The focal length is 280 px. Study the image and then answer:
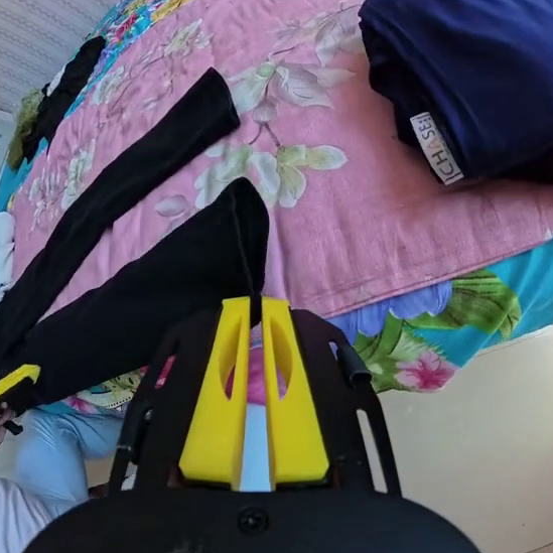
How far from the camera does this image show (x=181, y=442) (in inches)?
2.31

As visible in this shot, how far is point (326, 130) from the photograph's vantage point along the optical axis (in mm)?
214

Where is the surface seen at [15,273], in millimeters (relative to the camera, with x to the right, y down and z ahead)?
(-717, -25, 577)

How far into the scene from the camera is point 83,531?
0.032m

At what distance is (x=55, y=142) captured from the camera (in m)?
0.572

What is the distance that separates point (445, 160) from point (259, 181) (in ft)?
0.489

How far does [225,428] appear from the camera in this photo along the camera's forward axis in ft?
0.208

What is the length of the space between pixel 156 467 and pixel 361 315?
0.160m

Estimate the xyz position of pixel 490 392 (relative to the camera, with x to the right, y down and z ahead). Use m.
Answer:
(0.485, 0.245, 0.499)

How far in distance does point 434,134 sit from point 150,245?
0.883ft

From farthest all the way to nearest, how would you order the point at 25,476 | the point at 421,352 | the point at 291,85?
the point at 25,476, the point at 291,85, the point at 421,352

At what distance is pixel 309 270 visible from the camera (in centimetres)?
19.9

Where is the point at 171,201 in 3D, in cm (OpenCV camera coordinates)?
(-11.0, -8.0, 28.3)

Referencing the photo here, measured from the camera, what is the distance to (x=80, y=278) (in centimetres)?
35.9

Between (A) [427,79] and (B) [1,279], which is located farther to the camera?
(B) [1,279]

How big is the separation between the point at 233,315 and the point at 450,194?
15.5 centimetres

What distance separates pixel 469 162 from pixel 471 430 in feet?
2.121

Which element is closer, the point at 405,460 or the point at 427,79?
the point at 427,79

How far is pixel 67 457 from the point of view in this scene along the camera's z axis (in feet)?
1.371

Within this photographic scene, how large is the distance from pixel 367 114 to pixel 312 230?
106 millimetres

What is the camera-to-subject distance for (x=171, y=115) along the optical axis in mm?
307

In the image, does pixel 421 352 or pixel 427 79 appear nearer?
pixel 427 79

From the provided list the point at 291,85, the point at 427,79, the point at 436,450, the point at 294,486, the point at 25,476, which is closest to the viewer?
the point at 294,486
